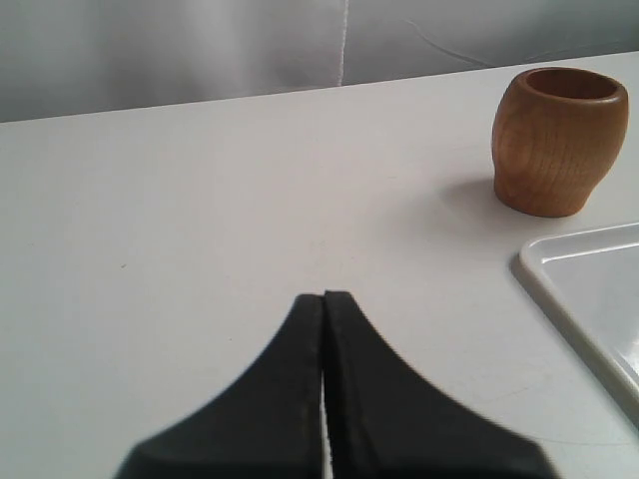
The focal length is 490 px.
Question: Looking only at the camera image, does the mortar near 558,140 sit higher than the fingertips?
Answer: Yes.

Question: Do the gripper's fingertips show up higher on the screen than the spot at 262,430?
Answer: Yes.

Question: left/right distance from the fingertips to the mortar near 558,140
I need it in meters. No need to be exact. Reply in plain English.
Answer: The horizontal offset in the image from the tool tip to the mortar near 558,140 is 0.17 m right.

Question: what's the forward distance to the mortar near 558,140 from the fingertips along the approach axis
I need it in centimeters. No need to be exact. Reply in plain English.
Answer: Depth-wise, along the approach, the mortar near 558,140 lies in front of the fingers by 25 cm.

